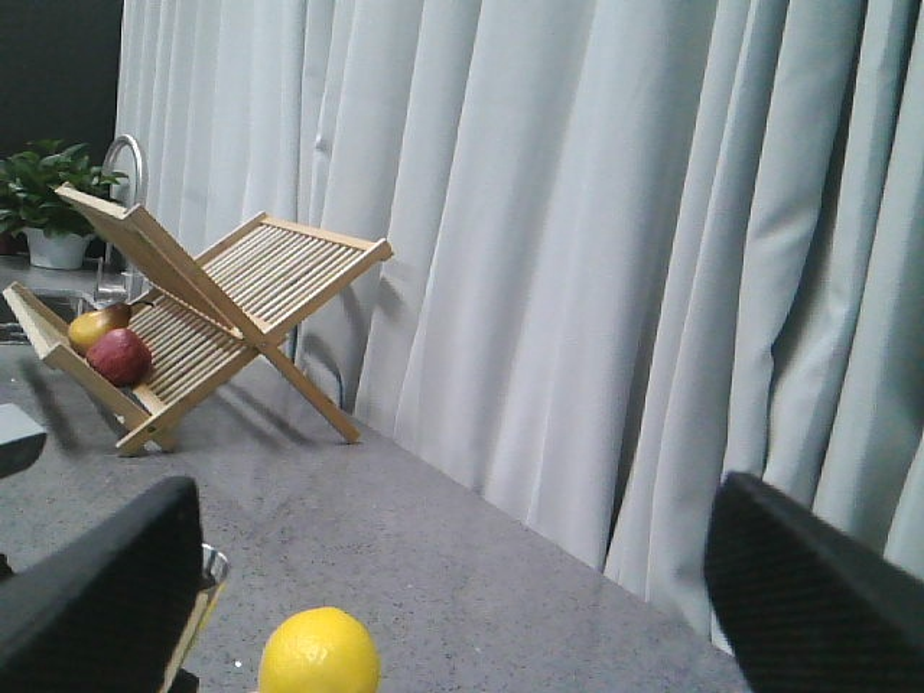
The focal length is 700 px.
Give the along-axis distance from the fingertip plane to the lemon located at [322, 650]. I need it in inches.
7.6 inches
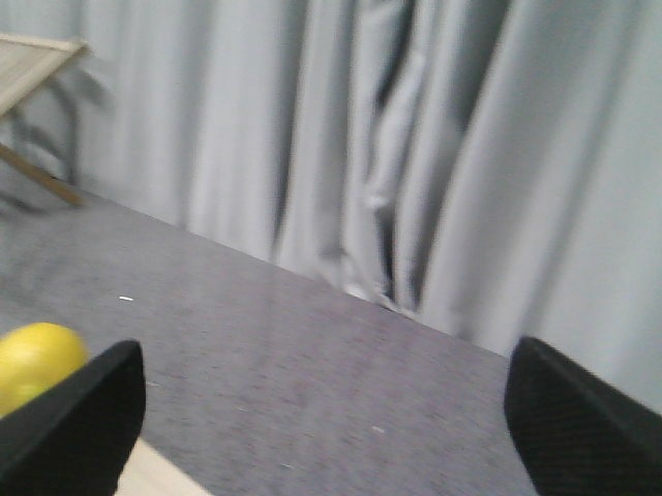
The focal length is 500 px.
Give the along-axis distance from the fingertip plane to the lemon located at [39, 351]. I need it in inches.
7.8 inches
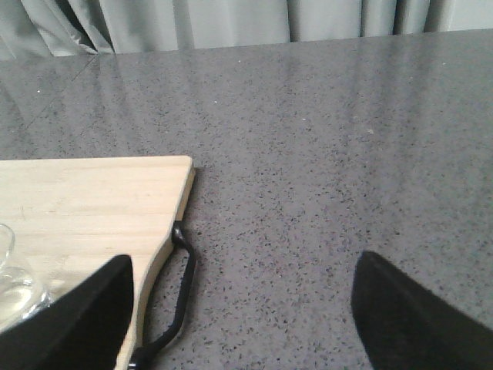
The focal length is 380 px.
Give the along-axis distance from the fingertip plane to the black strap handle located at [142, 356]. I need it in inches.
2.3 inches
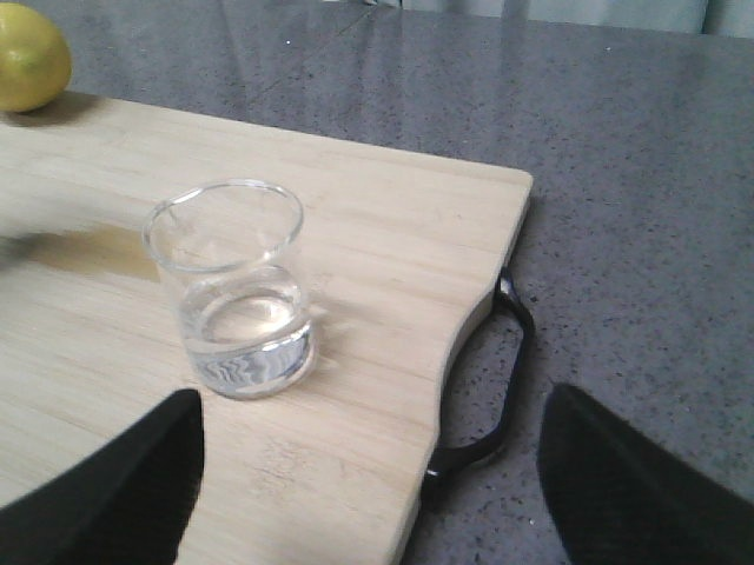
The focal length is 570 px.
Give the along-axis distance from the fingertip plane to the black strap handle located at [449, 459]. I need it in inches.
2.0 inches
